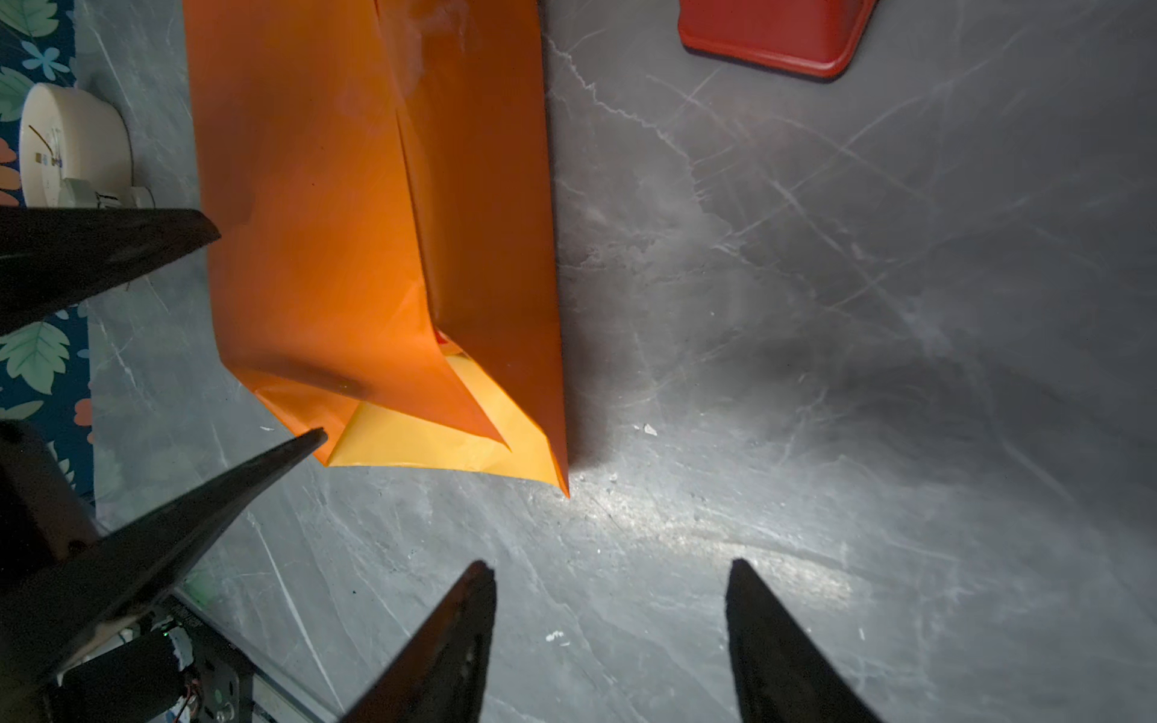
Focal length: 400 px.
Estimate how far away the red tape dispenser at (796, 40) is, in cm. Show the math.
Physical size ≈ 5.9 cm
Endpoints: (681, 40), (860, 40)
Size in pixels = 860 - 681 = 179 px
Distance from the camera = focal length * physical size / size in pixels = 400 * 5.9 / 179 = 13.2 cm
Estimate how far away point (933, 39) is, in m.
0.13
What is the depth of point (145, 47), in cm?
36.4
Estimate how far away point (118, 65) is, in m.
0.39
